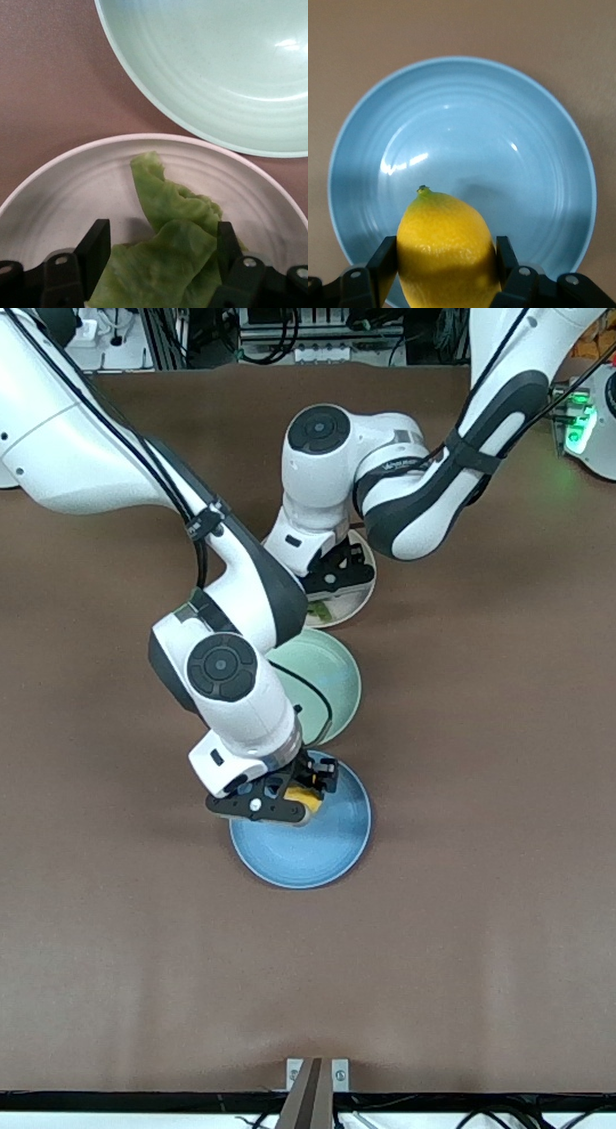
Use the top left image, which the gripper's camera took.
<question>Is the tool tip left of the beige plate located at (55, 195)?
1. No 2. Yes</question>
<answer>1</answer>
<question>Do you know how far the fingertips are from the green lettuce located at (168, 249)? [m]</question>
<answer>0.010 m</answer>
